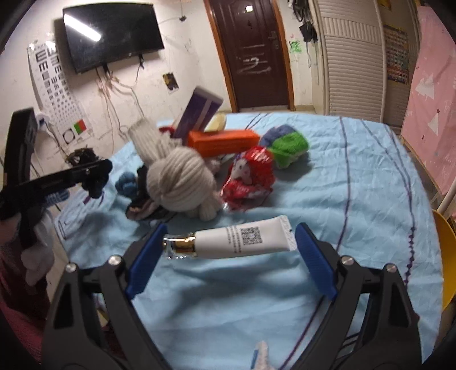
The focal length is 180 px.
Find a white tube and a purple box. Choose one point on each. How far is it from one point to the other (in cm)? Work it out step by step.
White tube: at (248, 238), depth ~ 10.3 cm
Purple box: at (199, 110), depth ~ 20.6 cm
Gap in the image plane ~ 13.3 cm
Depth gap = 20.6 - 10.3 = 10.3 cm
Distance = sqrt(gap in the image plane**2 + depth gap**2) = sqrt(13.3**2 + 10.3**2) = 16.8 cm
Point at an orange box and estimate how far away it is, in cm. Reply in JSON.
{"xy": [222, 141], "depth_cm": 20.0}
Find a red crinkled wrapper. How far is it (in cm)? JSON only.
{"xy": [248, 176], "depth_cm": 16.1}
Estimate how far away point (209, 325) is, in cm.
8.7
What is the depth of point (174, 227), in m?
0.161
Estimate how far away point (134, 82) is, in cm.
107.0
